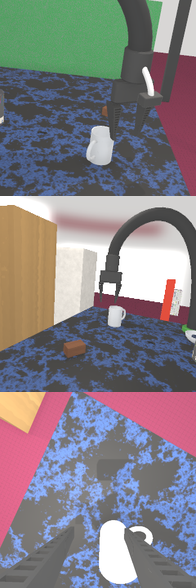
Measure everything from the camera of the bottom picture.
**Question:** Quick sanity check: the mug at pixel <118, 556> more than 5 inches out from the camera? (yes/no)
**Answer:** yes

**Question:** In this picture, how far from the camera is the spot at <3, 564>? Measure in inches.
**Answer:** ~10.0 inches

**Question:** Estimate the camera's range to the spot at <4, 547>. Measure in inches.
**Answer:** ~9.8 inches

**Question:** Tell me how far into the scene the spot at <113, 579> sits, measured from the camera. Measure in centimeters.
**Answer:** ~15.1 centimeters

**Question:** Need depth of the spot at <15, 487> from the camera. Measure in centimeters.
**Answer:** ~95.5 centimeters

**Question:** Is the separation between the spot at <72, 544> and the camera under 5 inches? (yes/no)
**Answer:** no

